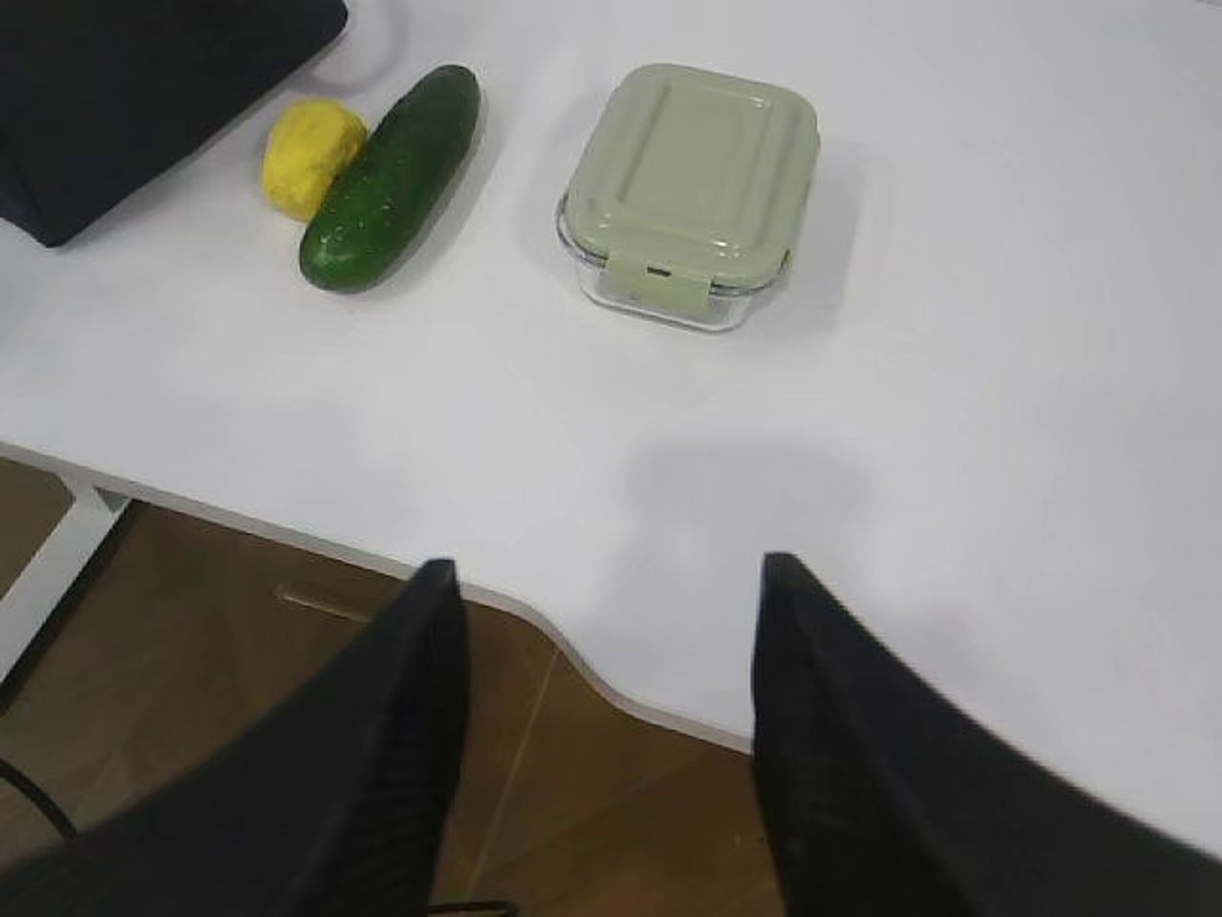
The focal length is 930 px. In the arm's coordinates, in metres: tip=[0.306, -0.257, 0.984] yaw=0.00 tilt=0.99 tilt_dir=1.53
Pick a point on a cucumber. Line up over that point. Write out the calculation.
Cucumber: pixel (390, 176)
Spot straight below the gripper: (561, 876)
Error right in the image ≈ -0.085 m
Error up in the image ≈ 0.302 m
Image right, in the arm's axes = (cos(yaw), sin(yaw)) = (cos(0.00), sin(0.00)) = (1.000, 0.000)
Image up, in the arm's axes = (-sin(yaw), cos(yaw)) = (0.000, 1.000)
Move = error right × image right + error up × image up = -0.085 × (1.000, 0.000) + 0.302 × (0.000, 1.000) = (-0.085, 0.302) m
New position = tip + move = (0.306, -0.257) + (-0.085, 0.302) = (0.221, 0.045) m
Length of the move = √((-0.085)² + 0.302²) = 0.314 m
Lined up to begin with (within 0.02 m)? 0.314 ≥ 0.02, so no
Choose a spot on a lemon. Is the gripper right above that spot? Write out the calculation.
Lemon: pixel (312, 157)
Spot straight below the gripper: (561, 876)
Error right in the image ≈ -0.123 m
Error up in the image ≈ 0.313 m
Image right, in the arm's axes = (cos(yaw), sin(yaw)) = (cos(0.00), sin(0.00)) = (1.000, 0.000)
Image up, in the arm's axes = (-sin(yaw), cos(yaw)) = (0.000, 1.000)
Move = error right × image right + error up × image up = -0.123 × (1.000, 0.000) + 0.313 × (0.000, 1.000) = (-0.123, 0.313) m
New position = tip + move = (0.306, -0.257) + (-0.123, 0.313) = (0.183, 0.056) m
Length of the move = √((-0.123)² + 0.313²) = 0.336 m
Lined up (within 0.02 m)? 0.336 ≥ 0.02, so no
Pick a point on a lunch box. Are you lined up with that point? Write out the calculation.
Lunch box: pixel (694, 190)
Spot straight below the gripper: (561, 876)
Error right in the image ≈ 0.059 m
Error up in the image ≈ 0.280 m
Image right, in the arm's axes = (cos(yaw), sin(yaw)) = (cos(0.00), sin(0.00)) = (1.000, 0.000)
Image up, in the arm's axes = (-sin(yaw), cos(yaw)) = (0.000, 1.000)
Move = error right × image right + error up × image up = 0.059 × (1.000, 0.000) + 0.280 × (0.000, 1.000) = (0.059, 0.280) m
New position = tip + move = (0.306, -0.257) + (0.059, 0.280) = (0.365, 0.023) m
Length of the move = √(0.059² + 0.280²) = 0.286 m
Lined up (within 0.02 m)? 0.286 ≥ 0.02, so no
